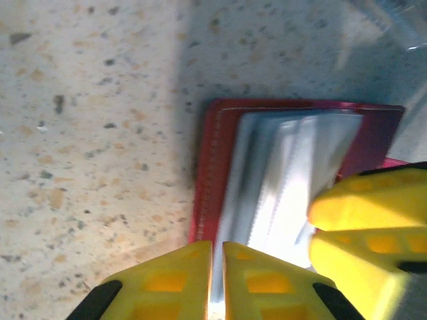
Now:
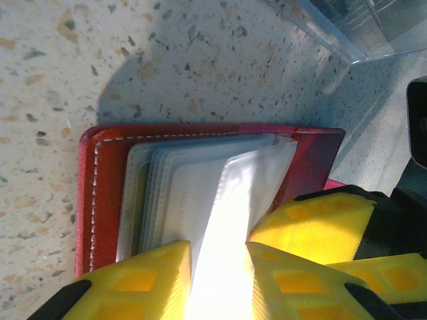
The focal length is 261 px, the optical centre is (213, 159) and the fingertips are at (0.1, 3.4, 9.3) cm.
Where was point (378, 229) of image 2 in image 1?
out of view
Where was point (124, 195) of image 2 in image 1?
[233, 155]
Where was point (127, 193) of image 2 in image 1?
[236, 154]
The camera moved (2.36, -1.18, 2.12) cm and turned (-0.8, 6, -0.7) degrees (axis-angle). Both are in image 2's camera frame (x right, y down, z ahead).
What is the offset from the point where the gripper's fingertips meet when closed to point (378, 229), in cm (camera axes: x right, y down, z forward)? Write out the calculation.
Same point in image 1: out of view, so can't triangulate
Depth by eye ≈ 12.8 cm
Right of the camera = (x − centre x) × depth ÷ focal length = (378 − 213) × 12.8 ÷ 261 = 8.1 cm
Down from the camera = (y − centre y) × depth ÷ focal length = (229 − 159) × 12.8 ÷ 261 = 3.4 cm
Offset = (right, down, depth) − fingertips = (8.1, 3.4, 12.8) − (0.1, 3.4, 9.3) = (8.0, 0.0, 3.5) cm
If I closed now, would that point be between the fingertips? no
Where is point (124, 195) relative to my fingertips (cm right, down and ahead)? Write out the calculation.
Same point in image 1: (233, 155)
Lens distortion: small
Corrected for the turn = (233, 155) rotated by (0.8, -6, 0.7) degrees = (206, 151)
Shift in x = 206 − 124 = 82 px
Pixels from centre = 206 − 213 = -7 px
Depth = (focal length × move right − pixels from centre × move ahead) ÷ shift = (261 × 2.36 − (-7) × 2.12) ÷ 82 = (615.96 − (-14.84)) ÷ 82 = 630.8 ÷ 82 = 7.7 cm
Right of the camera = (x − centre x) × depth ÷ focal length = (124 − 213) × 7.7 ÷ 261 = -2.6 cm
Down from the camera = (y − centre y) × depth ÷ focal length = (195 − 159) × 7.7 ÷ 261 = 1.1 cm
Offset = (right, down, depth) − fingertips = (-2.6, 1.1, 7.7) − (0.1, 3.4, 9.3) = (-2.7, -2.3, -1.6) cm
If I closed now, would that point be between the fingertips? no
